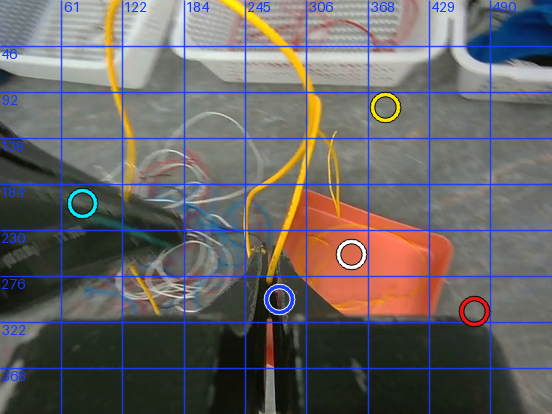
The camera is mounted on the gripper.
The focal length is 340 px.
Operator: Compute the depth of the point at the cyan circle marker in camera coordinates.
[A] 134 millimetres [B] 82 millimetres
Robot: A
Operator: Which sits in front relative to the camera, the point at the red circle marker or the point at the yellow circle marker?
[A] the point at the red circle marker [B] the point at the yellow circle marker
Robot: A
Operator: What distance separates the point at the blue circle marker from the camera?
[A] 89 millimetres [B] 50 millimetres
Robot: A
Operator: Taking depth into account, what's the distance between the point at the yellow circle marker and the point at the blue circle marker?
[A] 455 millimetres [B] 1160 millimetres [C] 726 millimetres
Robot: A
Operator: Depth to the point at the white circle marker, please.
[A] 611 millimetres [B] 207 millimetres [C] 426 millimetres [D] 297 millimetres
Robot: C
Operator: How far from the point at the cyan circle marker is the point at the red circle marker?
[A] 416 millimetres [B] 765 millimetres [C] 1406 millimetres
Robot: A
